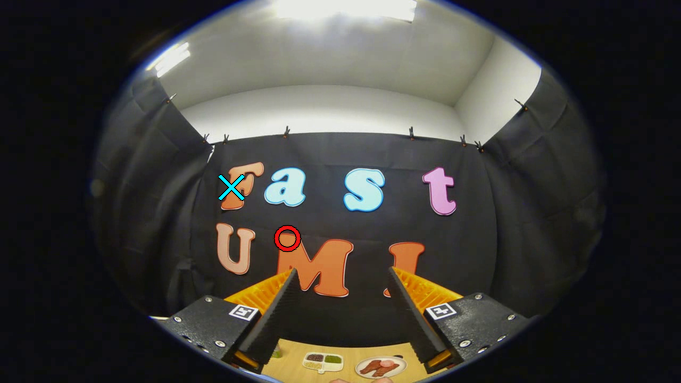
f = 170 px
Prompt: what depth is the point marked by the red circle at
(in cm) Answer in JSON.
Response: {"result_cm": 73.0}

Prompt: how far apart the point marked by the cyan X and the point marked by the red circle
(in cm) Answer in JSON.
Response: {"result_cm": 53.7}

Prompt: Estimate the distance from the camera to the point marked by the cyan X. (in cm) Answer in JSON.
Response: {"result_cm": 88.9}

